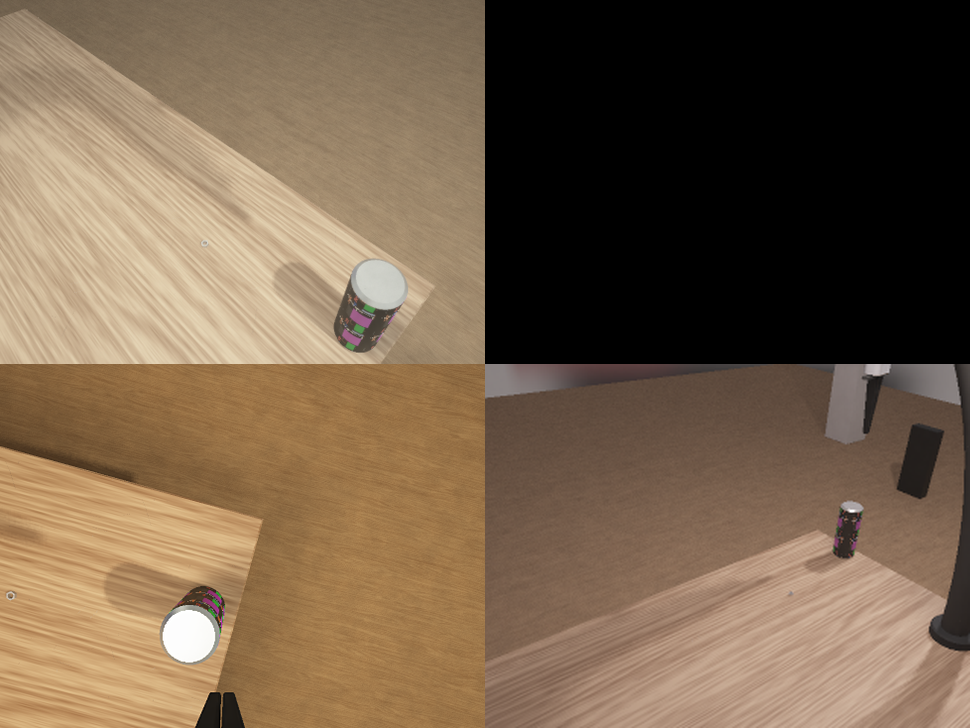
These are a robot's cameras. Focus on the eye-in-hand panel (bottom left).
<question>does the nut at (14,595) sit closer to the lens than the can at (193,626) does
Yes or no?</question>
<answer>No</answer>
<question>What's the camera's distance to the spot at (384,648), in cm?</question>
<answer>Approximately 109.8cm</answer>
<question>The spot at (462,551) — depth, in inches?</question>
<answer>Approximately 43.0in</answer>
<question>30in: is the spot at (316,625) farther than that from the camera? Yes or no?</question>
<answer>Yes</answer>
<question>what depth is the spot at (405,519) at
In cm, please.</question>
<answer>Approximately 108.9cm</answer>
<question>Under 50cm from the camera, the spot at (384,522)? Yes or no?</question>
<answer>No</answer>
